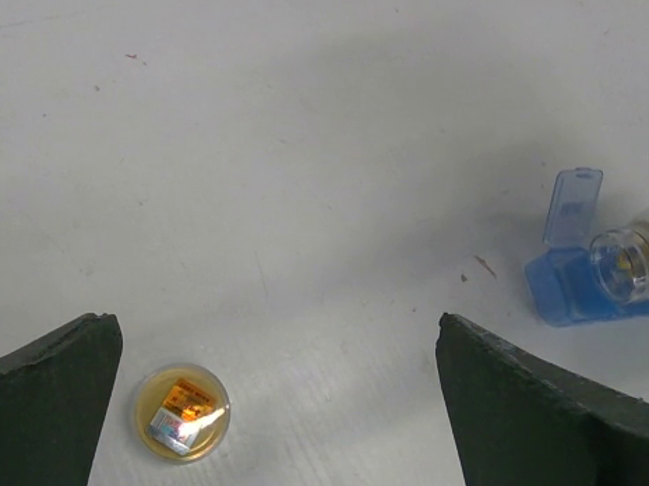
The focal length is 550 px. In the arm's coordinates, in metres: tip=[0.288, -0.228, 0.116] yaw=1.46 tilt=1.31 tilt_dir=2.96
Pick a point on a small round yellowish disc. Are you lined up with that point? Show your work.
Small round yellowish disc: pixel (182, 412)
Where the gripper would land, going straight down: (225, 387)
Error right in the picture ≈ -0.017 m
Error up in the picture ≈ -0.011 m
Picture right, in the arm's axes = (cos(yaw), sin(yaw)) = (cos(1.46), sin(1.46)) = (0.111, 0.994)
Picture up, in the arm's axes = (-sin(yaw), cos(yaw)) = (-0.994, 0.111)
Move = error right × picture right + error up × picture up = -0.017 × (0.111, 0.994) + (-0.011) × (-0.994, 0.111) = (0.009, -0.018) m
Target = tip + move = (0.288, -0.228) + (0.009, -0.018) = (0.297, -0.246) m
Distance to move = √(0.009² + (-0.018)²) = 0.02012 m
Lined up (within 0.02 m)? 0.02012 ≥ 0.02, so no
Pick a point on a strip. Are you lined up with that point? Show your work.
Strip: pixel (565, 288)
Where the gripper would land, going straight down: (225, 387)
Error right in the picture ≈ 0.170 m
Error up in the picture ≈ 0.057 m
Picture right, in the arm's axes = (cos(yaw), sin(yaw)) = (cos(1.46), sin(1.46)) = (0.111, 0.994)
Picture up, in the arm's axes = (-sin(yaw), cos(yaw)) = (-0.994, 0.111)
Move = error right × picture right + error up × picture up = 0.170 × (0.111, 0.994) + 0.057 × (-0.994, 0.111) = (-0.038, 0.175) m
Target = tip + move = (0.288, -0.228) + (-0.038, 0.175) = (0.250, -0.053) m
Distance to move = √((-0.038)² + 0.175²) = 0.179 m
Lined up (within 0.02 m)? 0.179 ≥ 0.02, so no
